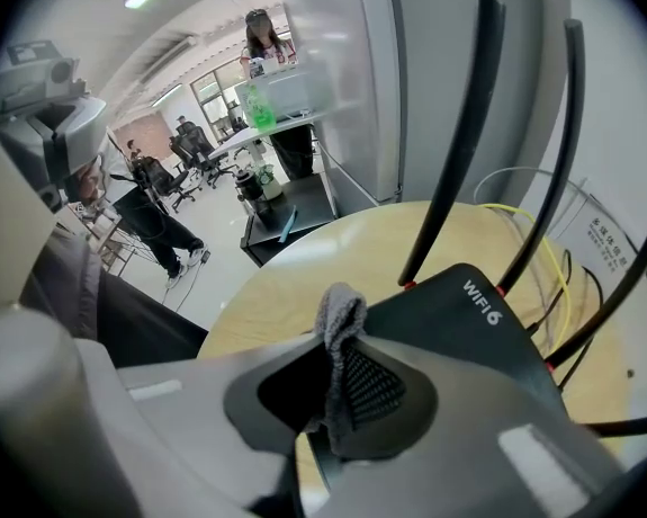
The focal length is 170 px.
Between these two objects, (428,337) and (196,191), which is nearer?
(428,337)

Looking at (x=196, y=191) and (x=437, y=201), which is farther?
(x=196, y=191)

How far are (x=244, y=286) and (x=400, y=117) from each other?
0.34 metres

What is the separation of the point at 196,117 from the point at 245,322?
19.314 feet

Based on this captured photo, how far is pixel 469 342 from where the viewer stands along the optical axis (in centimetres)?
8.7

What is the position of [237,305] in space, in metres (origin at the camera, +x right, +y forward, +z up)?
(-0.110, 0.204, -0.061)

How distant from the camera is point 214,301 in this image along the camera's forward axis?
1160mm

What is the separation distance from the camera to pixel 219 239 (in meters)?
1.61

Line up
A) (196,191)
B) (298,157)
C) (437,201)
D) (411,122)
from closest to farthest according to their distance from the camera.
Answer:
(437,201)
(411,122)
(298,157)
(196,191)

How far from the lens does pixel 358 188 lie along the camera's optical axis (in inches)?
14.73

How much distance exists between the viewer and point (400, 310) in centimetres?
11.6

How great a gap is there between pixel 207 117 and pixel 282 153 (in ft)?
15.07

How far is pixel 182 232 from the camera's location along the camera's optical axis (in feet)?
4.50

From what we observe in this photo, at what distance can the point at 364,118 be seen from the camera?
219mm

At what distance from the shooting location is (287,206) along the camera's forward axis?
73.0 cm

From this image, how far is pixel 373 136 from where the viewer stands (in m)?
0.22

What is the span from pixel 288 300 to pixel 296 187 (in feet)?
2.46

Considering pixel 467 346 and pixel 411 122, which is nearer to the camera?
pixel 467 346

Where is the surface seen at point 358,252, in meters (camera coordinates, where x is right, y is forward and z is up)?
(0.044, 0.209, 0.008)

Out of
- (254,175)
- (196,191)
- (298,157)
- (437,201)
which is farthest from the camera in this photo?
(196,191)

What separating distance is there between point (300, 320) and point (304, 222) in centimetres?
51.7

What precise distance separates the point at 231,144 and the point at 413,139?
877 mm

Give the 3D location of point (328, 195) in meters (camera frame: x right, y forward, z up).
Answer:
(0.019, 0.720, 0.282)
